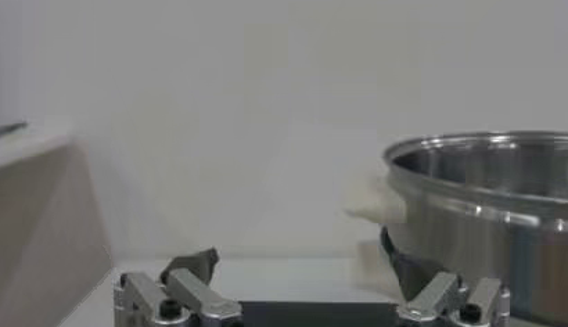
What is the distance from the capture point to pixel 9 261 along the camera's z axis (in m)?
0.77

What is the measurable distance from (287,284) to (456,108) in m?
0.35

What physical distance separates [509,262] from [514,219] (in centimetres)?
2.6

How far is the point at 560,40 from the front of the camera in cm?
62.3

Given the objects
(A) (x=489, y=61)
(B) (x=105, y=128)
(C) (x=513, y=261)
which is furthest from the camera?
(B) (x=105, y=128)

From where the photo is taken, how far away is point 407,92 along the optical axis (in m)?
0.66

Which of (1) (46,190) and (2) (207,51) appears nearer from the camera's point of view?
(2) (207,51)

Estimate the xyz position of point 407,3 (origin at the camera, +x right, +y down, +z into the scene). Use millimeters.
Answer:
(177, -227, 636)

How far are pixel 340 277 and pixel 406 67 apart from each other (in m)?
0.32

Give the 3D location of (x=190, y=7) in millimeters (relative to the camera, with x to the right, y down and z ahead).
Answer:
(-138, -231, 669)

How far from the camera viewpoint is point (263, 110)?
68.6cm

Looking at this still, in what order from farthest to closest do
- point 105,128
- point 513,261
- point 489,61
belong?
1. point 105,128
2. point 489,61
3. point 513,261

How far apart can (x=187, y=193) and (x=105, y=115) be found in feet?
0.57

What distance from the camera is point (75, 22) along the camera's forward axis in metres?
0.69

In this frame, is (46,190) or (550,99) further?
(46,190)

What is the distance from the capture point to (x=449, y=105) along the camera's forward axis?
657 mm

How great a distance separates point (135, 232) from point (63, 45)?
31.2 cm

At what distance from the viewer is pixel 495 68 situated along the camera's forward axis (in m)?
0.64

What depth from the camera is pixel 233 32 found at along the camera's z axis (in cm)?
66.9

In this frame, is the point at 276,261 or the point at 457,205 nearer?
the point at 457,205

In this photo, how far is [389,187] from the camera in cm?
35.5

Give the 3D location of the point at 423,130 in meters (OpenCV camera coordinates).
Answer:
(0.206, -0.048, 0.669)

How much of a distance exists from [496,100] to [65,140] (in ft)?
2.14
